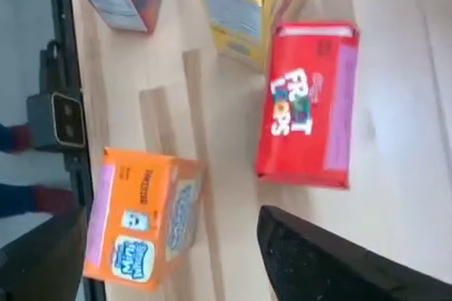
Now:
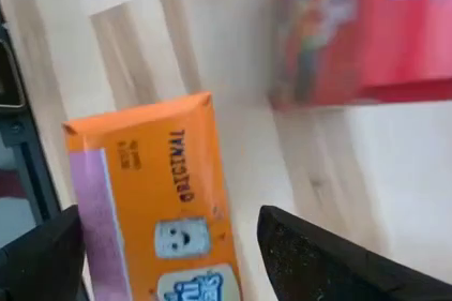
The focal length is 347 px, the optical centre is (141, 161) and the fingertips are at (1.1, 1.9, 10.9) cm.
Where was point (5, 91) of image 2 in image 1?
[74, 134]
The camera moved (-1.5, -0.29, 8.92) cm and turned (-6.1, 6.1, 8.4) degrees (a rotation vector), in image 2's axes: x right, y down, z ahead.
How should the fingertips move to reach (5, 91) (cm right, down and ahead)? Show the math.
Same point in image 1: (74, 134)
Lens distortion: small
Without the rotation = (74, 134) rotated by (6.1, -6.1, -8.4) degrees = (28, 109)
Disparity in x = 28 - 5 = 23 px
Pixels from centre = 28 - 141 = -113 px
Depth = (focal length * move right - pixels from centre * move ahead) / disparity = (347 * (-1.5) - (-113) * 8.92) / 23 = (-520.5 - (-1007.96)) / 23 = 487.46 / 23 = 21.2 cm
Right of the camera = (x - centre x) * depth / focal length = (5 - 141) * 21.2 / 347 = -8.3 cm
Down from the camera = (y - centre y) * depth / focal length = (91 - 161) * 21.2 / 347 = -4.3 cm
Offset = (right, down, depth) - fingertips = (-8.3, -4.3, 21.2) - (1.1, 1.9, 10.9) = (-9.4, -6.2, 10.3) cm
If I closed now, would that point be between the fingertips? no
